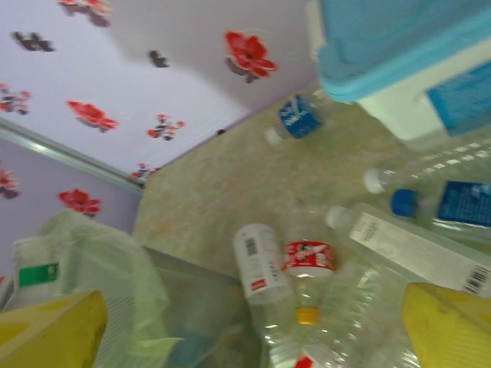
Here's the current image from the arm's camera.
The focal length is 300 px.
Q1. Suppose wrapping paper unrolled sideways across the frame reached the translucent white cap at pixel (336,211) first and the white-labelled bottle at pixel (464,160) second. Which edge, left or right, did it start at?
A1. left

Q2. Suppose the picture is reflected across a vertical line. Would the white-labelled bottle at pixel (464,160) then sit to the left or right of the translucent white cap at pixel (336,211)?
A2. left

